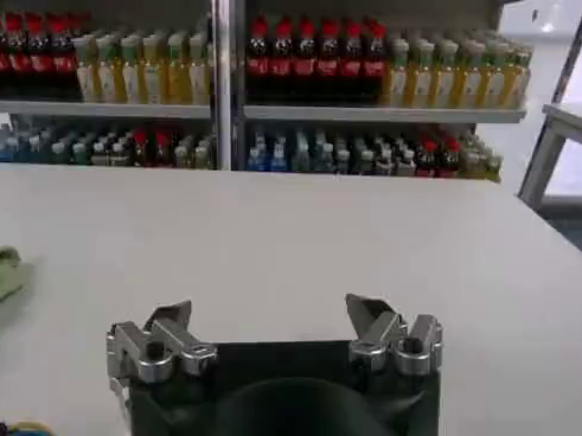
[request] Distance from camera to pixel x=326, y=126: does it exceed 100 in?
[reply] No
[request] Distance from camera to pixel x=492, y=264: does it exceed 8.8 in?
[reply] Yes
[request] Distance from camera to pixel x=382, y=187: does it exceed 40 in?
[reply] No
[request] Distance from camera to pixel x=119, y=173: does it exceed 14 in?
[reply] Yes
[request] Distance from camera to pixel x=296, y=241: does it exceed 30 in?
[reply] No
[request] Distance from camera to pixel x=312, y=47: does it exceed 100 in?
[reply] No
